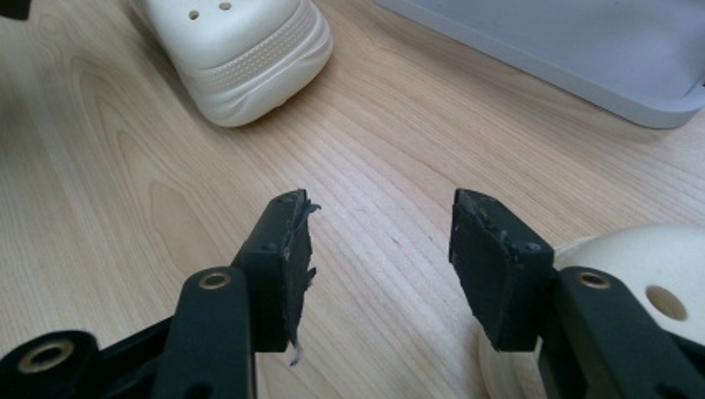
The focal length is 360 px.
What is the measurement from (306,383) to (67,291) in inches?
5.46

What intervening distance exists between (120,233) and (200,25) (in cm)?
12.3

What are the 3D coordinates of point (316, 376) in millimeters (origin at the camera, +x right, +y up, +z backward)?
(-15, -76, -153)

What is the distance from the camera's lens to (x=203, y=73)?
0.196 m

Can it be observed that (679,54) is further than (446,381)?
Yes

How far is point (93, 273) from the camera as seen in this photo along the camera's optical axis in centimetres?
19.2

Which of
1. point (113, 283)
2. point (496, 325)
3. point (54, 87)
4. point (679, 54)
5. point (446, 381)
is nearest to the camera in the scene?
point (496, 325)

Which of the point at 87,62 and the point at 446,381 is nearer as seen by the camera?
the point at 446,381

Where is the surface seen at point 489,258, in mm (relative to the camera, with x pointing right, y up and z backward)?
(30, -13, -79)

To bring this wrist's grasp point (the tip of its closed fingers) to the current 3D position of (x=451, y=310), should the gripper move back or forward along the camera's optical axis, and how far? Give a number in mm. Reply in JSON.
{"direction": "forward", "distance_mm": 48}

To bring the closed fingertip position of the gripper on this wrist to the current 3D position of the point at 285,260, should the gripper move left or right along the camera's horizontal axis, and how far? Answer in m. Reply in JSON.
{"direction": "left", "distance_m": 0.022}

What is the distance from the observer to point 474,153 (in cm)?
20.3

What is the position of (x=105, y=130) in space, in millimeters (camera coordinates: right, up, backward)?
(-171, 48, -250)

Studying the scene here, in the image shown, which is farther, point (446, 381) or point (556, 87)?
point (556, 87)

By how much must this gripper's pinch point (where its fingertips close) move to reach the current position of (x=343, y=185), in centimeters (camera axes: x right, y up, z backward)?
(-1.4, 1.4, -9.0)

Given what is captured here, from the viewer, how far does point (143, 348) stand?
0.211 ft

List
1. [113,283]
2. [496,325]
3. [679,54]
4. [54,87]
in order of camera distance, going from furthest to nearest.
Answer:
[54,87] → [679,54] → [113,283] → [496,325]

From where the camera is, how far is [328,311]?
0.547 feet

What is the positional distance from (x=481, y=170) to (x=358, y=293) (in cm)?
9.4

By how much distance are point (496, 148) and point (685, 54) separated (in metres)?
0.125

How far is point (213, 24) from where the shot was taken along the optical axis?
0.614ft

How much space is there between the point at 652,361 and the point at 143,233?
219 mm

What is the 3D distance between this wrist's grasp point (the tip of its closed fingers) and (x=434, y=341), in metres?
0.074

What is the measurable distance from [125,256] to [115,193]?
4.7 centimetres

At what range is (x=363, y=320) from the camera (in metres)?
0.163

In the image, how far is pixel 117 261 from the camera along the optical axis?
19.4 cm

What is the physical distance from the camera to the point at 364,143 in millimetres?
216
